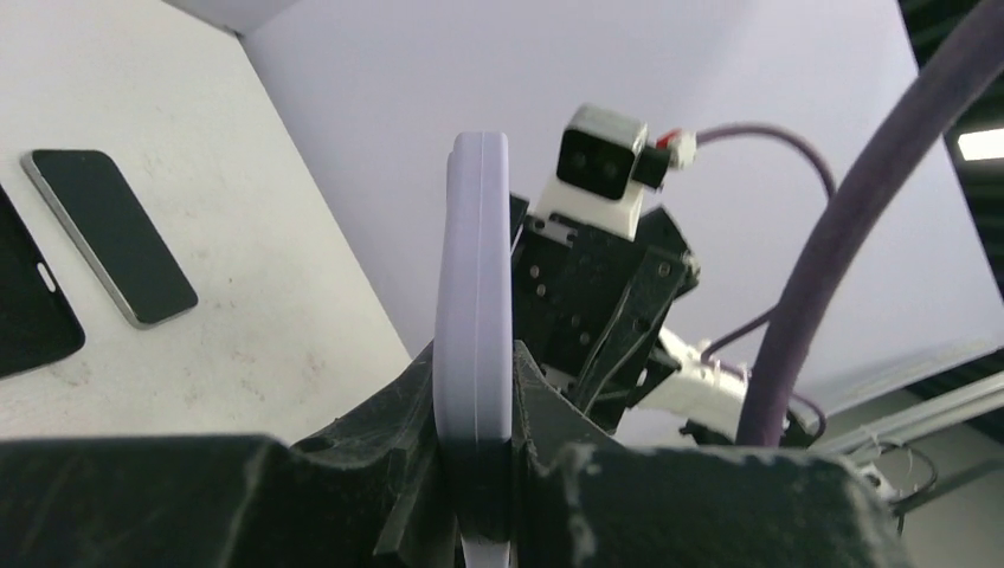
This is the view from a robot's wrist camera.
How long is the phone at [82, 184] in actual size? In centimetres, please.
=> 14.8
